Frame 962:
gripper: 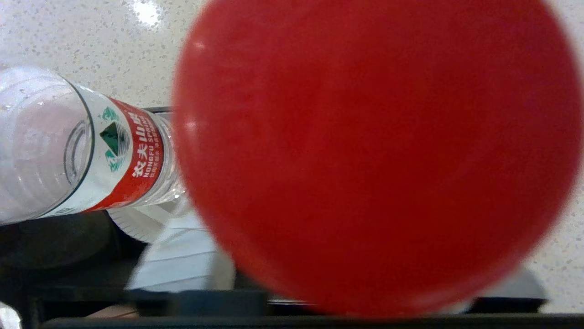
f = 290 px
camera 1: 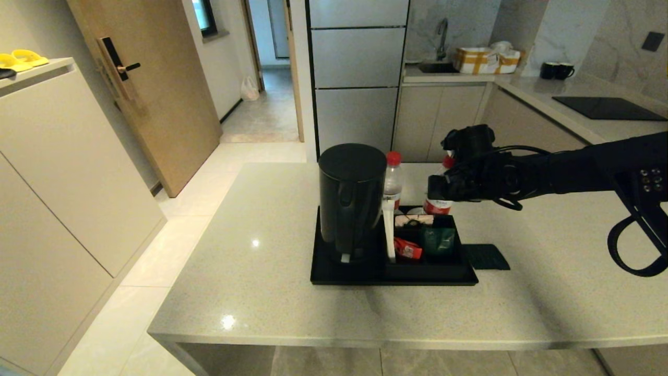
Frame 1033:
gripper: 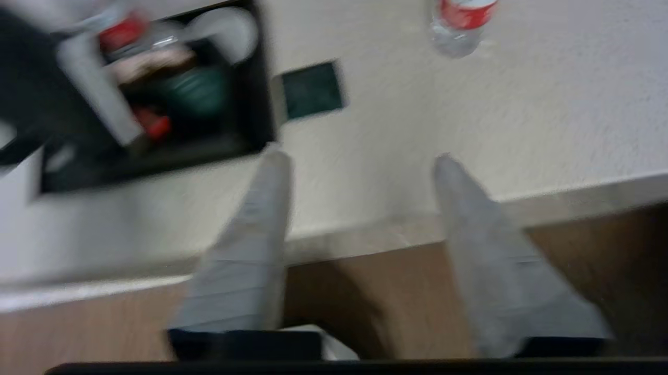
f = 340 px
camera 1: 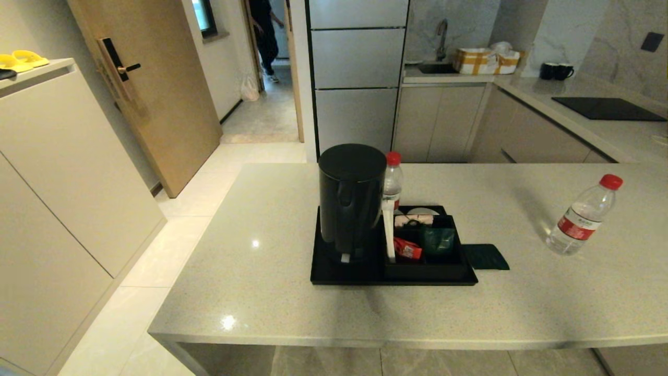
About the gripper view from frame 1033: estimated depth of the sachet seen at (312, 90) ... 0.441 metres
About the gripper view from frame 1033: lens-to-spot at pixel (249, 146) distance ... 0.425 metres
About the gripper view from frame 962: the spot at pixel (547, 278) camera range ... 0.205 metres
